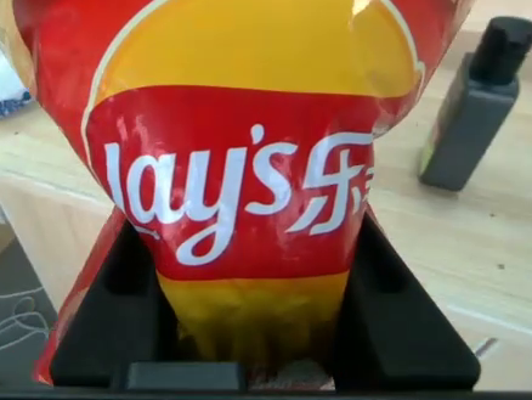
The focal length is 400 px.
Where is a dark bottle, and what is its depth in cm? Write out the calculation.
Location: (476, 105)
Opposite edges: (437, 187), (518, 19)
Size in pixels = √((518 - 437)² + (187 - 19)²) = 187 px
Actual size ≈ 13.3 cm
Depth = focal length × actual size / size in pixels = 400 × 13.3 / 187 = 28.4 cm
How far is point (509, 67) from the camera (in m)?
0.275
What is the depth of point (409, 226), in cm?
31.4
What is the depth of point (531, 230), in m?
0.307
